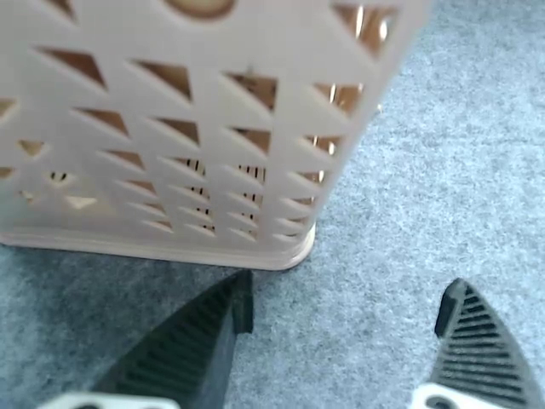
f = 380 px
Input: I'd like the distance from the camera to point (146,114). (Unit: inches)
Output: 3.4 in, roughly.
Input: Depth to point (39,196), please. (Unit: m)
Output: It's about 0.131 m away.
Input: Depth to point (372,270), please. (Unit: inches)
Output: Point (372,270) sits about 7.0 in away.
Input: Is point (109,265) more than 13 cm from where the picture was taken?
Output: yes
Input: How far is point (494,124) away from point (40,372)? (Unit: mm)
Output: It's about 254 mm.
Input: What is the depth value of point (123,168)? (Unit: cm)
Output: It's 10.8 cm away.
